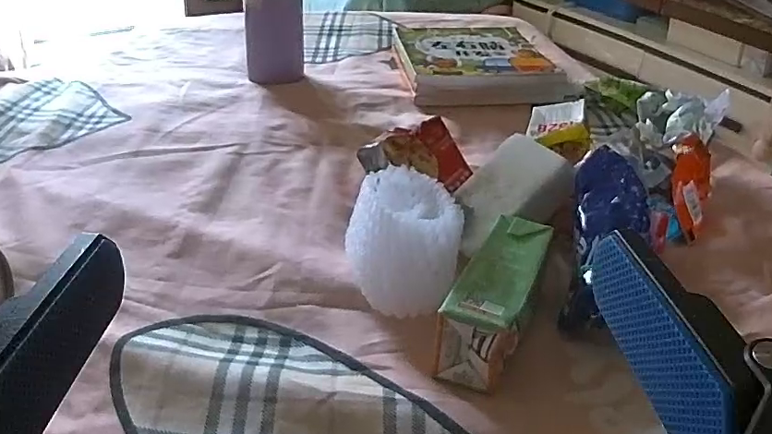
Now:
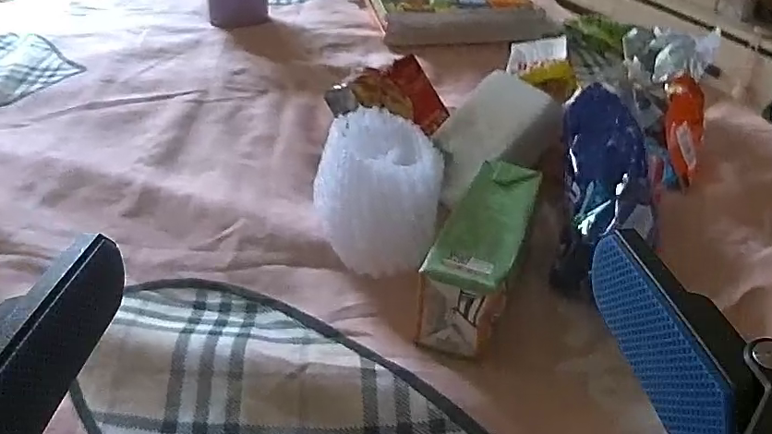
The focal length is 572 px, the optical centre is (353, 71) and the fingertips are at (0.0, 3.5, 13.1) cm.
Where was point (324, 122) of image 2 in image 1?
[356, 177]
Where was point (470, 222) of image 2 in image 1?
[486, 269]
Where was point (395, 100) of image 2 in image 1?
[422, 158]
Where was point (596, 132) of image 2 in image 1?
[603, 190]
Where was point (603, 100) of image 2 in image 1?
[611, 161]
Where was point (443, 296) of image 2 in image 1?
[459, 334]
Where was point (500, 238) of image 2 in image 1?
[513, 284]
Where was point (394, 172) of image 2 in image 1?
[419, 224]
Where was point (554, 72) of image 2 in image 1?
[570, 134]
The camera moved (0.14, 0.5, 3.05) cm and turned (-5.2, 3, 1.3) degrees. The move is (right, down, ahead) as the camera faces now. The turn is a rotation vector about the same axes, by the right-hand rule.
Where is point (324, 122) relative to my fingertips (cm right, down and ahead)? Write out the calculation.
In image 1: (356, 177)
Lens distortion: small
Without the rotation = (356, 177) rotated by (5.2, -3, -1.3) degrees = (328, 124)
Shift in x = 328 - 324 = 4 px, too small to triangulate
Depth by eye ≈ 38.4 cm
Right of the camera = (x - centre x) * depth / focal length = (324 - 353) * 38.4 / 572 = -1.9 cm
Down from the camera = (y - centre y) * depth / focal length = (122 - 71) * 38.4 / 572 = 3.4 cm
Offset = (right, down, depth) - fingertips = (-1.9, 3.4, 38.4) - (0.0, 3.5, 13.1) = (-1.9, -0.1, 25.3) cm
If I closed now, would that point be between the fingertips? no
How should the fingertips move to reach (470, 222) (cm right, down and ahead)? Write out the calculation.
In image 1: (486, 269)
Lens distortion: too large to triangulate
Depth by eye ≈ 23.3 cm
Right of the camera ≈ 5.0 cm
Down from the camera ≈ 6.4 cm
Offset = (right, down, depth) - fingertips = (5.0, 6.4, 23.3) - (0.0, 3.5, 13.1) = (5.0, 2.9, 10.2) cm
If I closed now, would that point be between the fingertips? no
